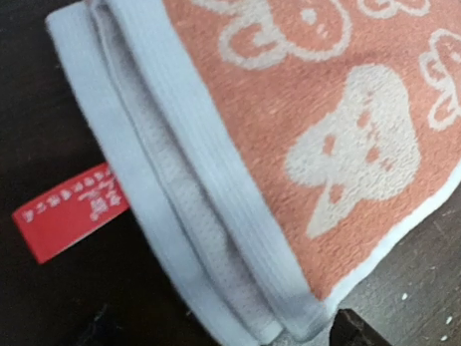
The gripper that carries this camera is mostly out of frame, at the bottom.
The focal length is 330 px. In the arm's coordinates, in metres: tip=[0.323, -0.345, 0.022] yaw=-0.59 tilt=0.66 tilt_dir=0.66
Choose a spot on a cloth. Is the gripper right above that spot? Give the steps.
Cloth: at (289, 96)
Spot straight below the gripper: (222, 328)
Error right in the picture ≈ 0.019 m
Error up in the picture ≈ 0.073 m
Picture right, in the arm's axes = (cos(yaw), sin(yaw)) = (cos(-0.59), sin(-0.59)) = (0.831, -0.556)
Picture up, in the arm's axes = (-sin(yaw), cos(yaw)) = (0.556, 0.831)
Move = error right × picture right + error up × picture up = 0.019 × (0.831, -0.556) + 0.073 × (0.556, 0.831) = (0.056, 0.050) m
New position = tip + move = (0.323, -0.345) + (0.056, 0.050) = (0.379, -0.295) m
Distance to move = √(0.056² + 0.050²) = 0.075 m
Lined up (within 0.02 m)? 0.075 ≥ 0.02, so no
